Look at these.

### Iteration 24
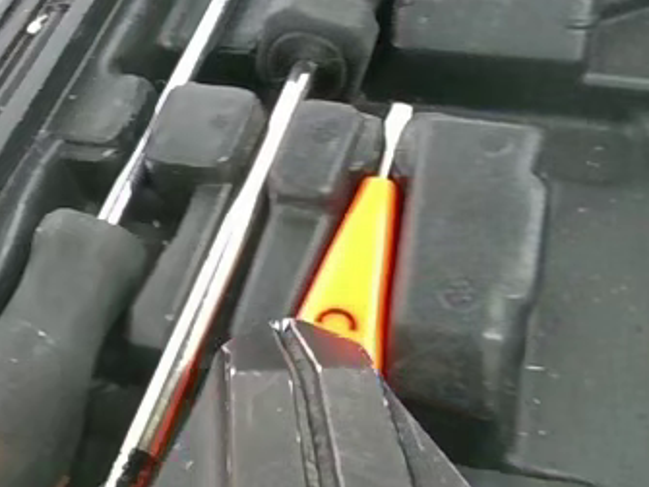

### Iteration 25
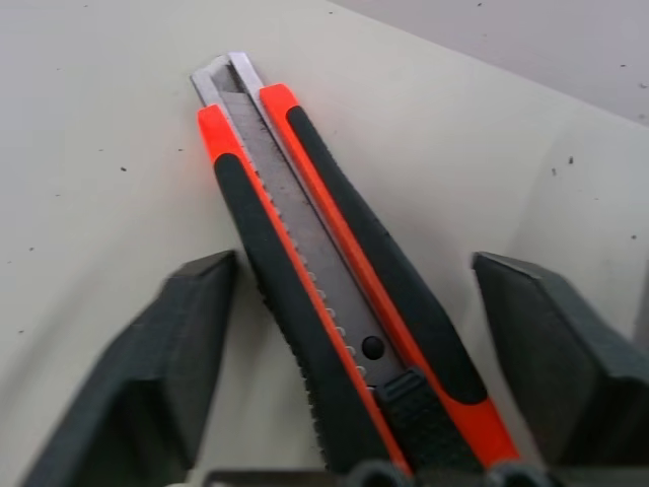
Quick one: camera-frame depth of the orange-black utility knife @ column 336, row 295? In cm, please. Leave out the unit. 9.4
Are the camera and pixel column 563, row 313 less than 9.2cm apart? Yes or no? Yes
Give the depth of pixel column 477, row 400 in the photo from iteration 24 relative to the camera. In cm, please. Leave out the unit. 10.6
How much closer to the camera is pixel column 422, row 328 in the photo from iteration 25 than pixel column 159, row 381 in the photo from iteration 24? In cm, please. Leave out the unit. 2.4
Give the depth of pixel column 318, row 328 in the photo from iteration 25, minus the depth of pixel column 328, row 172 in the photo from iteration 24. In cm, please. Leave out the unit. -4.6
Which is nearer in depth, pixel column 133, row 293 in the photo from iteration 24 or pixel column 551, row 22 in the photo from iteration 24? pixel column 133, row 293 in the photo from iteration 24
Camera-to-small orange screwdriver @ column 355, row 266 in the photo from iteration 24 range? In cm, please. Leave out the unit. 11.9
